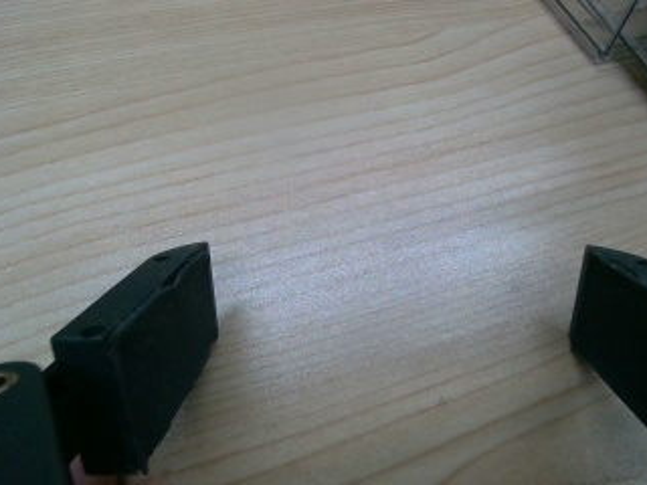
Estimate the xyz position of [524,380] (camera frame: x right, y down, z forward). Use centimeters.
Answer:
(4.9, 3.3, 10.3)

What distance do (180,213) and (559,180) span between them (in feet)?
0.367

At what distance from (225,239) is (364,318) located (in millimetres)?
43

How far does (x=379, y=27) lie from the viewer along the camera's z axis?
16.1 cm

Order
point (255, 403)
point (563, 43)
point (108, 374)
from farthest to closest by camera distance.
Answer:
point (563, 43), point (255, 403), point (108, 374)

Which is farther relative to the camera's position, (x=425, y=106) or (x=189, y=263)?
(x=425, y=106)

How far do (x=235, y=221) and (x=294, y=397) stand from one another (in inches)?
1.97

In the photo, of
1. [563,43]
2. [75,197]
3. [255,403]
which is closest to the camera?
[255,403]

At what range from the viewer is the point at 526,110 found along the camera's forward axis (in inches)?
5.60

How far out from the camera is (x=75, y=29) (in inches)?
6.29

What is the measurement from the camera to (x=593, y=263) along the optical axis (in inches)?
3.28

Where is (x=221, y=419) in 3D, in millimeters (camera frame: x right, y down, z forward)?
(-23, 40, 100)

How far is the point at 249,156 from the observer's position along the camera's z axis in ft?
0.438

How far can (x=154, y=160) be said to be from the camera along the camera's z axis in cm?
13.3

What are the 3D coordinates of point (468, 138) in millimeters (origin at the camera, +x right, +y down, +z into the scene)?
(46, -33, 137)

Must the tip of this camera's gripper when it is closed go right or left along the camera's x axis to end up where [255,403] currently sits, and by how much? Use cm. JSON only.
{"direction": "left", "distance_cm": 3.2}

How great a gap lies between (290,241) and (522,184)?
0.235ft

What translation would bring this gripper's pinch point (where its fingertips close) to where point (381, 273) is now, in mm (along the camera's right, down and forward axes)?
(-2, 1, 3)

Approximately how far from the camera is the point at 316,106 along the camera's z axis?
143 mm

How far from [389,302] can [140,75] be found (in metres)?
0.111

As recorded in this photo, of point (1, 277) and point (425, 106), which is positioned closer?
point (1, 277)

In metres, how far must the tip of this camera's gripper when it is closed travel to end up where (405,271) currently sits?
0.006

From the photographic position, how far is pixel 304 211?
125mm

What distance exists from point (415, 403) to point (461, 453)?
0.57 inches

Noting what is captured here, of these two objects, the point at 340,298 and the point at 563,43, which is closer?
the point at 340,298

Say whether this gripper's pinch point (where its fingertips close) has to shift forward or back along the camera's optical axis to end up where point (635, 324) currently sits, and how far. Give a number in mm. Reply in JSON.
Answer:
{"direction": "back", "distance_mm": 39}

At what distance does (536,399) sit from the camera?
0.330 feet
